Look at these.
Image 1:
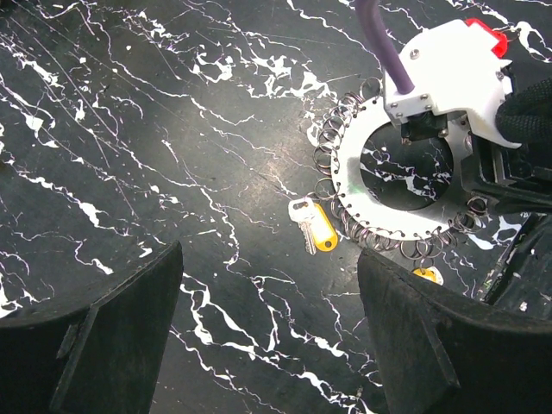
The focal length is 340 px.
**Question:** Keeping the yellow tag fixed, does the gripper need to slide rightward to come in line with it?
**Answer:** Yes

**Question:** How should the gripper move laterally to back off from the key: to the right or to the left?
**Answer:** Left

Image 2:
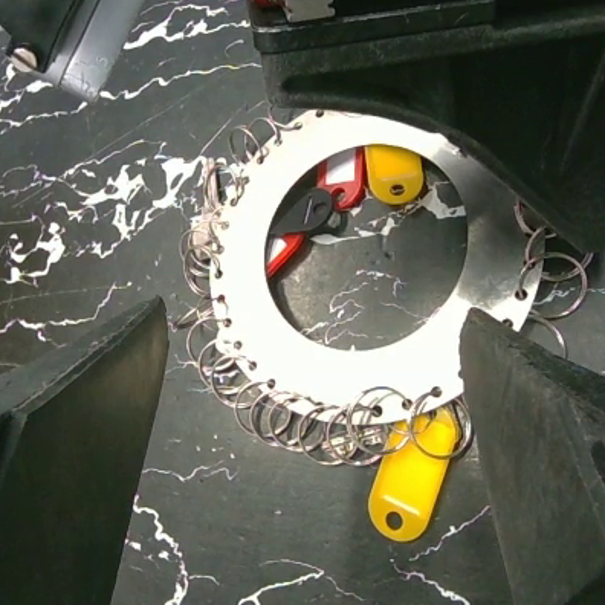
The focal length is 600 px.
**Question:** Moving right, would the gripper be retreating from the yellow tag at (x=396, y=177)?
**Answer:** No

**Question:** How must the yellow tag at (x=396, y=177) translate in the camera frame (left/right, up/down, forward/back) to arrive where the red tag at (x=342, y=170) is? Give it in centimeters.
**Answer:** Left 2.1 cm, up 0.5 cm and forward 1.8 cm

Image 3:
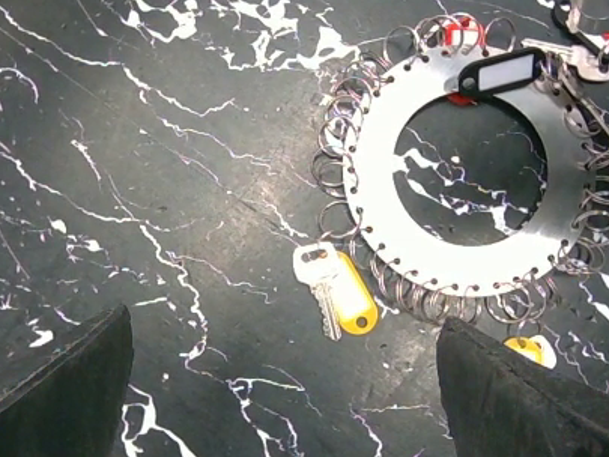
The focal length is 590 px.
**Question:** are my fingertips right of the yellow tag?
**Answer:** No

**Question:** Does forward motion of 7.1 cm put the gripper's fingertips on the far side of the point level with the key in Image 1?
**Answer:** No

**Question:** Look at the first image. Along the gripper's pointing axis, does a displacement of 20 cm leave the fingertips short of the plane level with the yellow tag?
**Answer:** No

